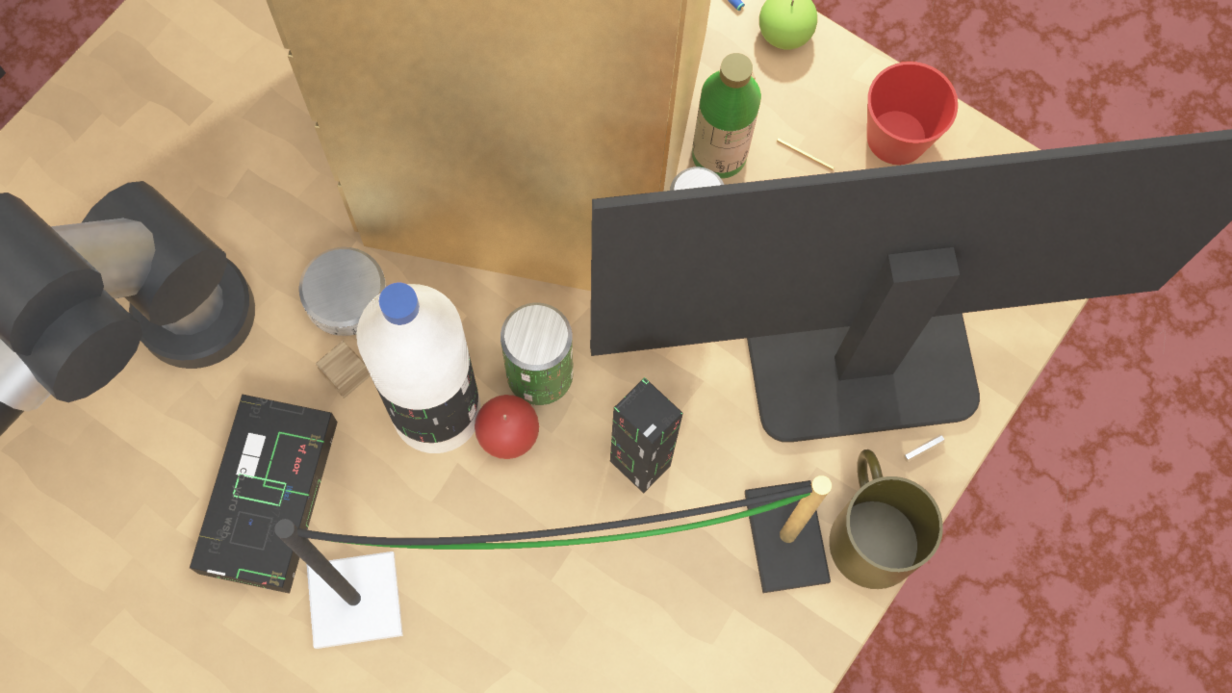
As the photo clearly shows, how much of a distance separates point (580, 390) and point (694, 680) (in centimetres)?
30.1

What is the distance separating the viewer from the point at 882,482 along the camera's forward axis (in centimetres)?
132.5

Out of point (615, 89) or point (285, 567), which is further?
point (285, 567)

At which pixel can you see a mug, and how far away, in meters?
(885, 528), 1.396 meters

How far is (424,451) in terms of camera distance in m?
1.413

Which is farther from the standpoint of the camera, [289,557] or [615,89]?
[289,557]

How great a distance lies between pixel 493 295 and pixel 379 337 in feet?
1.015

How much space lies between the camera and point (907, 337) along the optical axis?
1328mm

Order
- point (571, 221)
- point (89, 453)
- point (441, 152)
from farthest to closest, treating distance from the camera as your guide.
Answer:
point (89, 453) → point (571, 221) → point (441, 152)

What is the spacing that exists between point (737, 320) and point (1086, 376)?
131.2 cm

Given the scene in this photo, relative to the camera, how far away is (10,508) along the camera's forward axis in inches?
54.67

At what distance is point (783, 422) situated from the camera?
4.664 ft

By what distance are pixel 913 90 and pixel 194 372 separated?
2.582 ft

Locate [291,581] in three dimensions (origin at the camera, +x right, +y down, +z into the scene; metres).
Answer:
(-0.306, 0.221, 1.363)

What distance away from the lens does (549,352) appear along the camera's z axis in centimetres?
132.1

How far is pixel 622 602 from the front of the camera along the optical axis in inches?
54.03

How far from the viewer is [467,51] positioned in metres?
1.057

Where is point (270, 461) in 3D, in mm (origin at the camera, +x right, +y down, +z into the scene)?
(-327, 109, 1372)
